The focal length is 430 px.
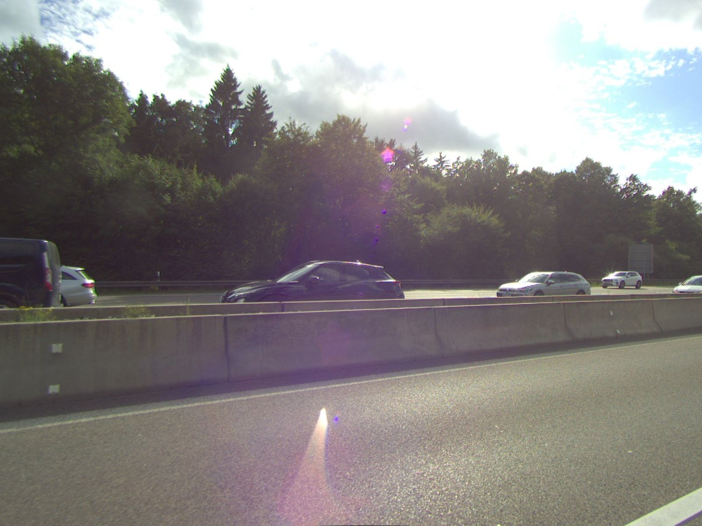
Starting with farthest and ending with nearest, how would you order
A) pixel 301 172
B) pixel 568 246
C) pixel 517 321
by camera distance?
pixel 568 246
pixel 301 172
pixel 517 321

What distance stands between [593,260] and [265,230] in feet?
165

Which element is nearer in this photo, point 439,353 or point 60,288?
point 439,353

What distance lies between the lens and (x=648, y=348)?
8.05 metres

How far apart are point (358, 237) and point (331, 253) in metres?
3.65

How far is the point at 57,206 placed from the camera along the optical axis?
2939 cm

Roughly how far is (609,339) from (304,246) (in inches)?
1151

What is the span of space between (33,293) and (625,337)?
13101 mm

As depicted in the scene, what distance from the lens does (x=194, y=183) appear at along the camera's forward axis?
34.2m

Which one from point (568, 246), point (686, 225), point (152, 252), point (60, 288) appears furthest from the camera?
point (686, 225)

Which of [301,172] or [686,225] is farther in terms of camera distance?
[686,225]

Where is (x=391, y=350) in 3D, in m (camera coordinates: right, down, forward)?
(0.65, 1.34, 6.83)

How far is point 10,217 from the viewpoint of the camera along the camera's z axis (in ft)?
94.3

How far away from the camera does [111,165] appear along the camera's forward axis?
29.8 meters

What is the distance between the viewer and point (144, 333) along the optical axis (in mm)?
5295

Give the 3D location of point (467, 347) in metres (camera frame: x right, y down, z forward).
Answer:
(2.05, 1.43, 7.49)

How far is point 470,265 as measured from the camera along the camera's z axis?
152 feet

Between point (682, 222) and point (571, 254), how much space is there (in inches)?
814

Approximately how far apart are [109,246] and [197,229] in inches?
224

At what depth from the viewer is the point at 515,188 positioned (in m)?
61.9

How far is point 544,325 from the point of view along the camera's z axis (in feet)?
28.5

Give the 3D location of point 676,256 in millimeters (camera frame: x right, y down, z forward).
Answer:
(50173, -1031, 64648)
